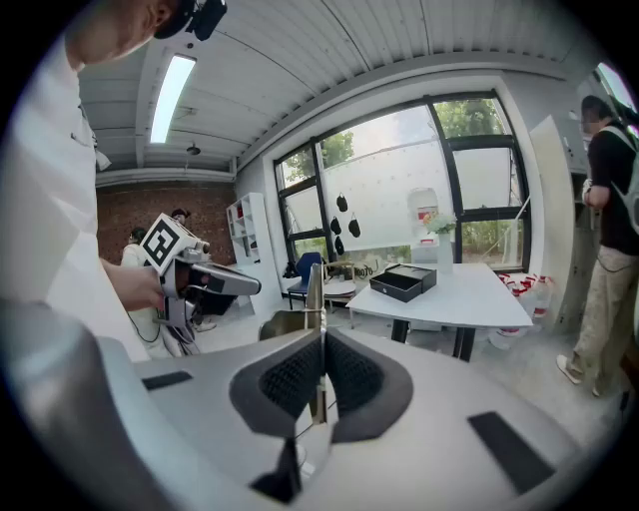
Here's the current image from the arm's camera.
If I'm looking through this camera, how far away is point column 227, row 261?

284.5 centimeters.

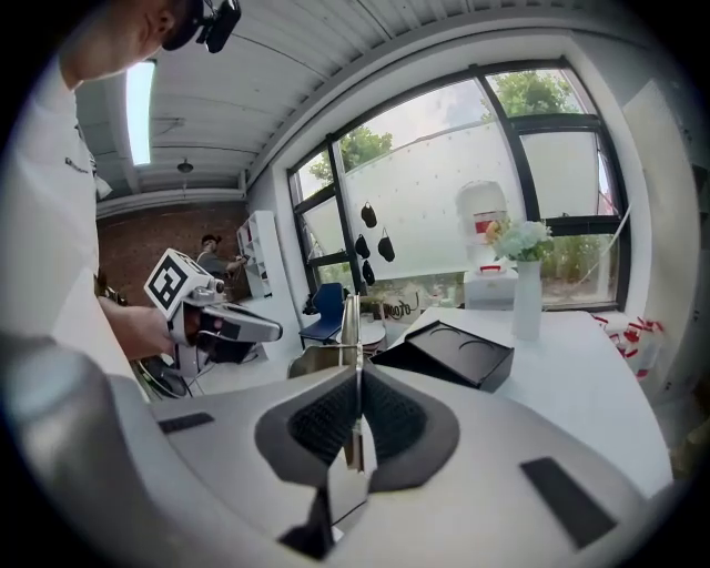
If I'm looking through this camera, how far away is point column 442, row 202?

128.4 centimeters.

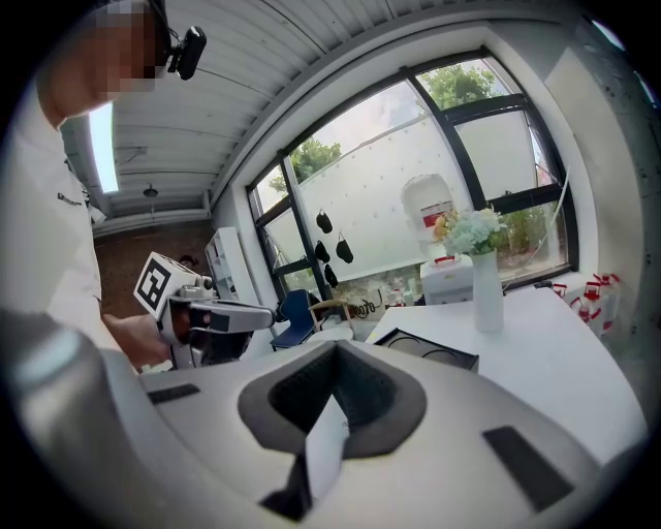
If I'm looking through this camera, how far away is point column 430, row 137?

100.2 centimeters.

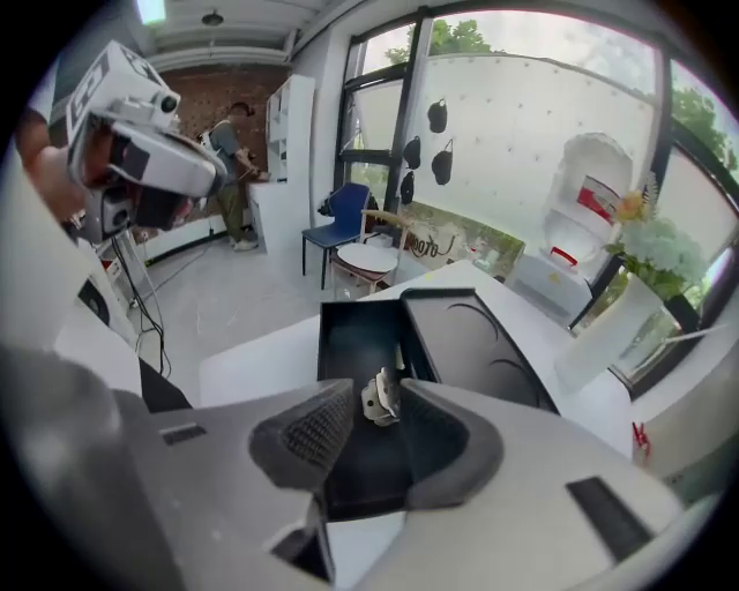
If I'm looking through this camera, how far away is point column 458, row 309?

24.9 centimeters.

